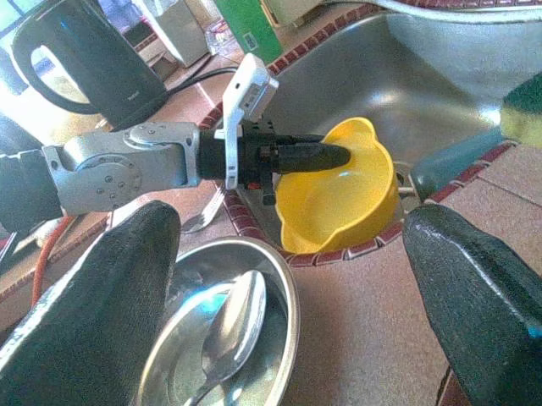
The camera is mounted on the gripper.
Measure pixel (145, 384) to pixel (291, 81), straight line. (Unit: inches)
roughly 17.7 in
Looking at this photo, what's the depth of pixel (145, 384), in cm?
roughly 21.8 cm
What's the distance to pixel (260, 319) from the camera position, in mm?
roughly 191 mm
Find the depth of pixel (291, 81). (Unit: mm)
roughly 532 mm
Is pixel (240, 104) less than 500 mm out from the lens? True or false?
true
